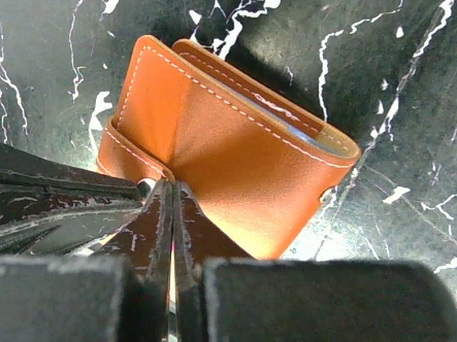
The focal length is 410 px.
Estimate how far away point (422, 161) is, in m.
0.121
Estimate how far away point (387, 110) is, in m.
0.119
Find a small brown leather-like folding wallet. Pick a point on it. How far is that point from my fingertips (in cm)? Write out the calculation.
Where the fingertips would meet: at (173, 194), depth ≈ 14.9 cm
Small brown leather-like folding wallet: at (193, 122), depth ≈ 13.5 cm
Forward = object depth − fingertip depth = 13.5 − 14.9 = -1.4 cm
Right of the fingertips ≈ 0.7 cm
Down from the fingertips ≈ -2.6 cm
Total distance = √(forward² + right² + down²) = √((-1.4)² + 0.7² + (-2.6)²) = 3.0 cm
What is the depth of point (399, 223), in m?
0.133
